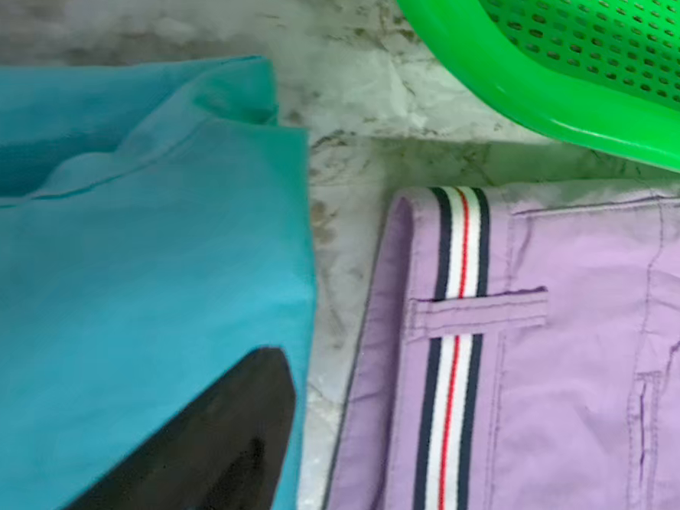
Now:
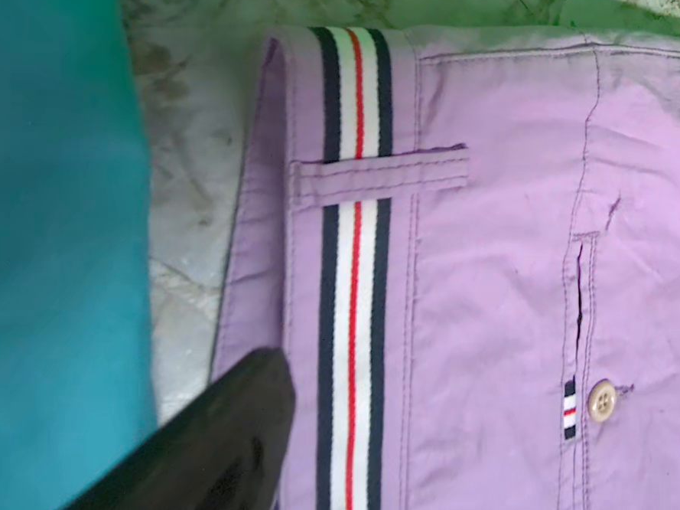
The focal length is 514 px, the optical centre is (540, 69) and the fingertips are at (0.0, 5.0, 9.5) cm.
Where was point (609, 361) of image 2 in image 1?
[670, 505]
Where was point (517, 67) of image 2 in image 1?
[592, 220]
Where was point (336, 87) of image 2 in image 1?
[448, 239]
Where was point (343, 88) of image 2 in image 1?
[453, 239]
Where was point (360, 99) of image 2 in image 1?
[465, 249]
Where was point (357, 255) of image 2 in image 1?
[453, 382]
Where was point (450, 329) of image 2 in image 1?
[526, 458]
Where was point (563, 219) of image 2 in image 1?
[628, 359]
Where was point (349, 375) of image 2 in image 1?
[439, 494]
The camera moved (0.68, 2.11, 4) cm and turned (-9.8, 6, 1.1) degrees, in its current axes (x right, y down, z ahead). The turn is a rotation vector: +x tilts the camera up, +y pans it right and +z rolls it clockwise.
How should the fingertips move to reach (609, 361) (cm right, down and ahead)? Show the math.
Match in image 1: (670, 505)
Lens distortion: small
Without the rotation = (670, 505) rotated by (9.8, -6, -1.1) degrees = (609, 364)
Shift in y = 364 - 361 = 3 px, too small to triangulate
Depth ~ 21.4 cm
Right of the camera ~ 2.9 cm
Down from the camera ~ 11.4 cm
From the fingertips = (right, down, depth) - fingertips = (2.9, 11.4, 21.4) - (0.0, 5.0, 9.5) = (2.9, 6.4, 11.9) cm
Would the fingertips close on that exact spot? no
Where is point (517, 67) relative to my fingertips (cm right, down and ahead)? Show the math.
Match in image 1: (592, 220)
Lens distortion: small, but non-square pixels can throw off triangulation
Depth ~ 18.4 cm
Right of the camera = (x - centre x) * depth / focal length = (517 - 540) * 18.4 / 514 = -0.8 cm
Down from the camera = (y - centre y) * depth / focal length = (67 - 69) * 18.4 / 514 = -0.1 cm
From the fingertips = (right, down, depth) - fingertips = (-0.8, -0.1, 18.4) - (0.0, 5.0, 9.5) = (-0.8, -5.1, 8.9) cm
Would the fingertips close on that exact spot? no
